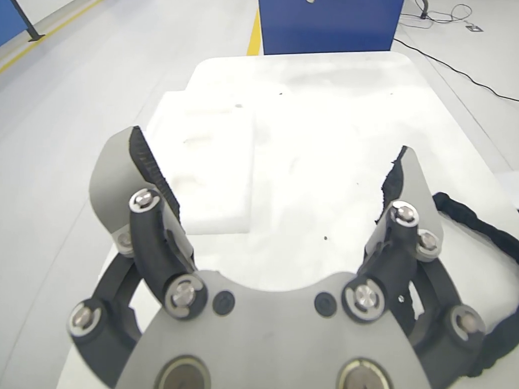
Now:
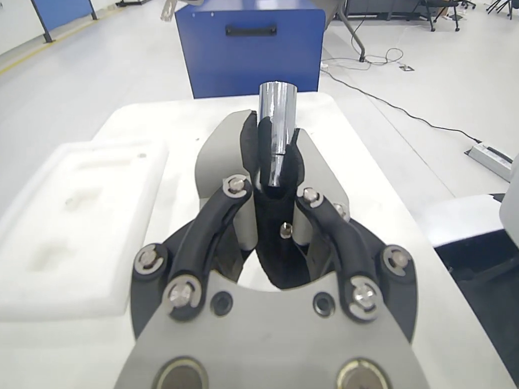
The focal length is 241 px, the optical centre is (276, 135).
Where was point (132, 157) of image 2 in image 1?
[230, 106]
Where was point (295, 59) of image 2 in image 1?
[373, 15]
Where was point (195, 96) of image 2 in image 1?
[265, 52]
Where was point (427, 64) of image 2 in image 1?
[497, 24]
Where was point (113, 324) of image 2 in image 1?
[240, 239]
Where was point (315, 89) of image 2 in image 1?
[388, 48]
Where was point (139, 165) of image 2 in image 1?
[238, 113]
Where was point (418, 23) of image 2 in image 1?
out of view
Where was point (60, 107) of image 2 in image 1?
[122, 60]
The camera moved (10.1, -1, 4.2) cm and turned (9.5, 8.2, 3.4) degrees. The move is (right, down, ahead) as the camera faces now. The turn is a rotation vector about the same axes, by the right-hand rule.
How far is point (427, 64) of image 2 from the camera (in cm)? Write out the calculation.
In image 1: (497, 24)
Lens distortion: too large to triangulate
Depth ~ 252.0 cm
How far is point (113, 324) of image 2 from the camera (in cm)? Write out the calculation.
In image 1: (240, 239)
Lens distortion: too large to triangulate
Depth ~ 25.1 cm
